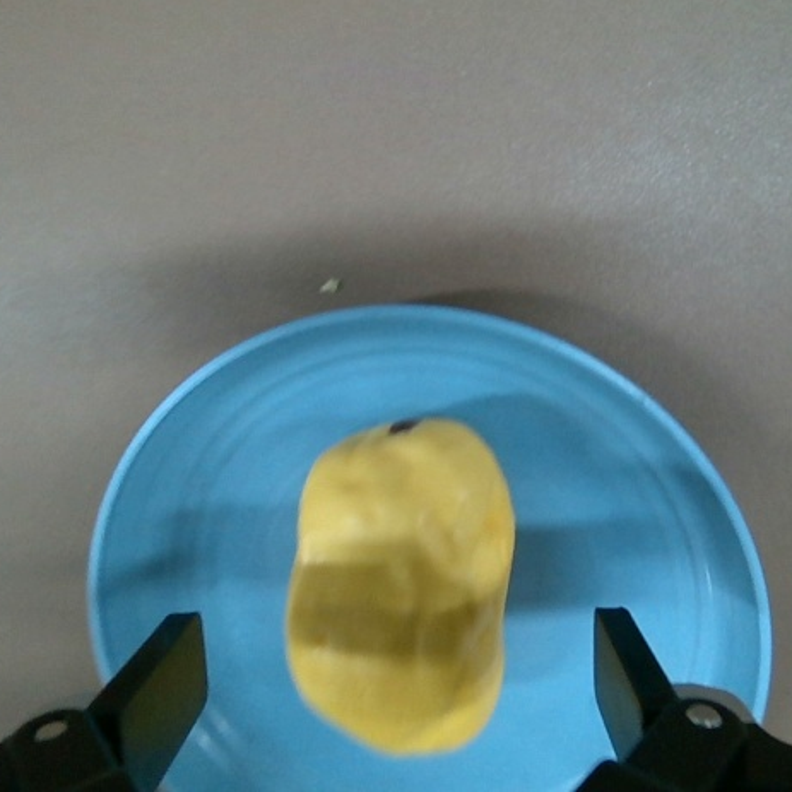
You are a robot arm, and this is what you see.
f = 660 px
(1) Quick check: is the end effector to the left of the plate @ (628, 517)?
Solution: Yes.
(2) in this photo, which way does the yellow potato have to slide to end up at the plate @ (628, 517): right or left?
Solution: Right.
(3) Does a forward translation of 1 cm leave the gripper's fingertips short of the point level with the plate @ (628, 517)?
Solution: Yes.
